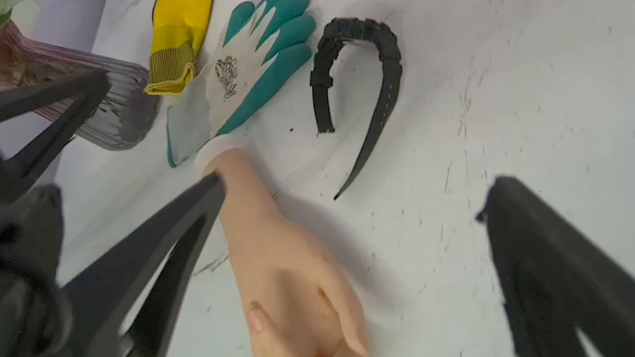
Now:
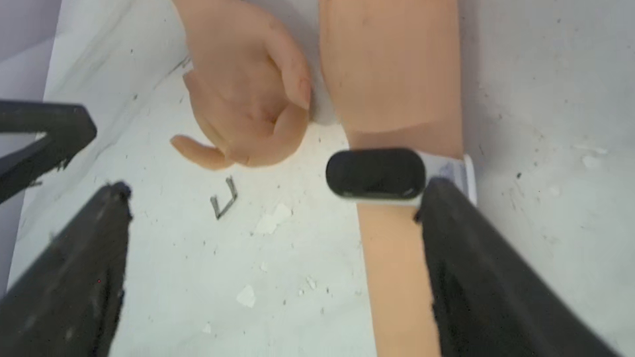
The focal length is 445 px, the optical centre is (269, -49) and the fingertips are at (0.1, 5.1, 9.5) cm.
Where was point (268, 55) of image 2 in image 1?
[322, 291]
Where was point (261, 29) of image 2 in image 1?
[315, 261]
